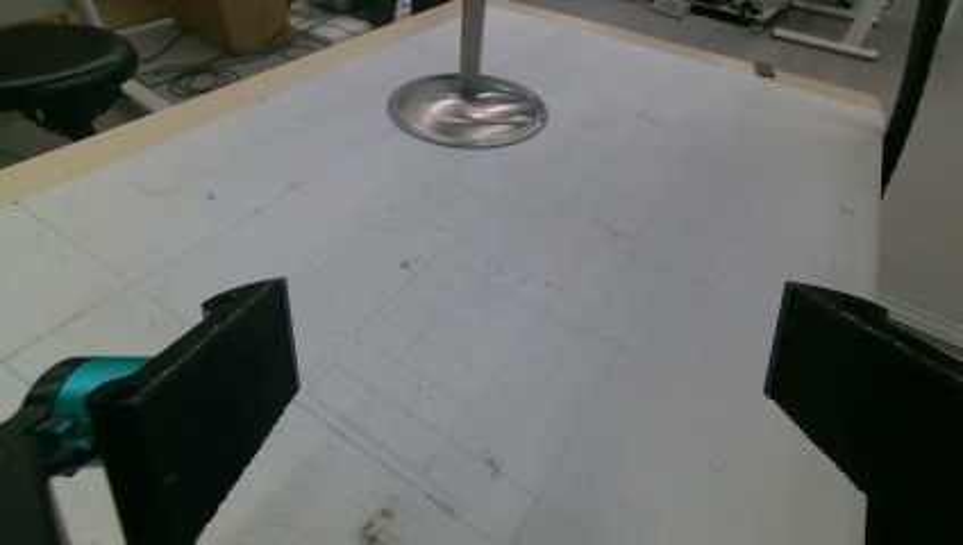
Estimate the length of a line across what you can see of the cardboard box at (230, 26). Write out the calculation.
Real size ≈ 45.7 cm
Edge pixels: (180, 26), (287, 26)
Apparent size = 287 - 180 = 107 px
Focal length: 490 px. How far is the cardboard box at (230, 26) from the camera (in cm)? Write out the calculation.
Depth = focal length * real size / apparent size = 490 * 45.7 / 107 = 209.3 cm
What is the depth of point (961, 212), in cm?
151.4
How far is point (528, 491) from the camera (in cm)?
21.5
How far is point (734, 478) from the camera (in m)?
0.226
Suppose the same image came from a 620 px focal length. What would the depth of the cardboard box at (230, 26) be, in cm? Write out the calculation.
Depth = focal length * real size / apparent size = 620 * 45.7 / 107 = 264.8 cm
